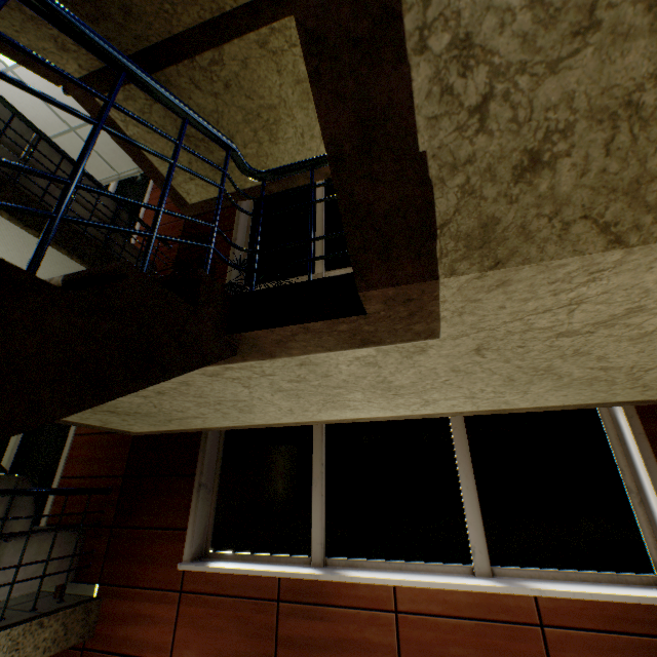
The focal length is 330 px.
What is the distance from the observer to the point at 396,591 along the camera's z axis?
2.60m

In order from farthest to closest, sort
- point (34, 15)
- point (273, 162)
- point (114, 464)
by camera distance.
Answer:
point (273, 162)
point (114, 464)
point (34, 15)

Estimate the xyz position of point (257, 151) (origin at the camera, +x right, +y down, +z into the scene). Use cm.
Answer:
(-96, -239, 443)

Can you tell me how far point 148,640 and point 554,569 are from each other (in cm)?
355

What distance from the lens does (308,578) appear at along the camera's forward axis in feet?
8.95

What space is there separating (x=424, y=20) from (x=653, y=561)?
357 cm

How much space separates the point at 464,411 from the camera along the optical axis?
9.16ft

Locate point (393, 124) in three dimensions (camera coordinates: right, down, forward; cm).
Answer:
(16, -50, 81)

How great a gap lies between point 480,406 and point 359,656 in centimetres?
213

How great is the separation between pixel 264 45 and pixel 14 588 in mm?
5625

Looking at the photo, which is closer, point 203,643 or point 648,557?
point 648,557

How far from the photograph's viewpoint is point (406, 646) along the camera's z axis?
96.6 inches

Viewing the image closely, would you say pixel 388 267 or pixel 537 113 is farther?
pixel 388 267

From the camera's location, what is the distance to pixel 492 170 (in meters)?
0.83

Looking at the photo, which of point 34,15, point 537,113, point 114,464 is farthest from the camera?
point 114,464

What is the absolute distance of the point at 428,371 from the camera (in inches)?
71.2

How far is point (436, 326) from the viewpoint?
4.28ft

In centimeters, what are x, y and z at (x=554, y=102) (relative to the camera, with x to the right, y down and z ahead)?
(51, -51, 74)

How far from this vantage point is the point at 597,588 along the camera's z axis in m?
2.28

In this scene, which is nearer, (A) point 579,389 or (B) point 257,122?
(A) point 579,389

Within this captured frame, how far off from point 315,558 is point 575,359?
2.70 metres

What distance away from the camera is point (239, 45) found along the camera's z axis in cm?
336

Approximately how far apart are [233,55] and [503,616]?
553 cm
